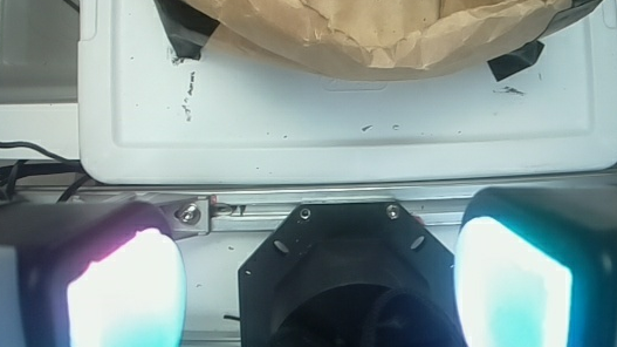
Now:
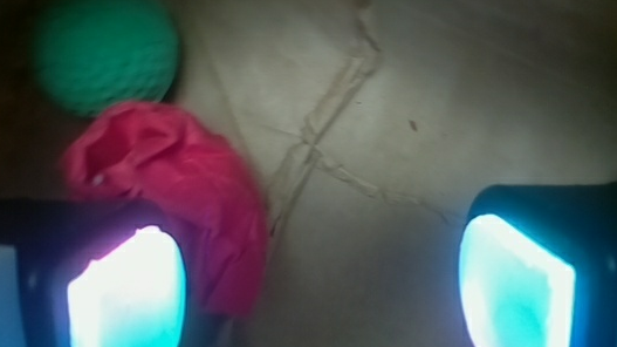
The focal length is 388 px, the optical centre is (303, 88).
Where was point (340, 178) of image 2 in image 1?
out of view
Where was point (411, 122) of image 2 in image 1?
out of view
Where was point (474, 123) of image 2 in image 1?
out of view
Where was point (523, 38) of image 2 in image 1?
out of view
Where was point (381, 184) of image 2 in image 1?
out of view
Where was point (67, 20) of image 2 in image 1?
out of view
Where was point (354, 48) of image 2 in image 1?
out of view
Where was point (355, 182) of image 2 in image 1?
out of view
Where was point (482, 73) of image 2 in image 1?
out of view
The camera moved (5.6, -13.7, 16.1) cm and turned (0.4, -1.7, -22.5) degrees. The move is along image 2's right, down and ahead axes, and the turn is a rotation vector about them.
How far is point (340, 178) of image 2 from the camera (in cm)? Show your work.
Same point in image 1: out of view, so can't triangulate
Depth by eye ≈ 13.6 cm
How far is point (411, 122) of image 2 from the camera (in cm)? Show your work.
Same point in image 1: out of view, so can't triangulate
Depth by eye ≈ 13.7 cm
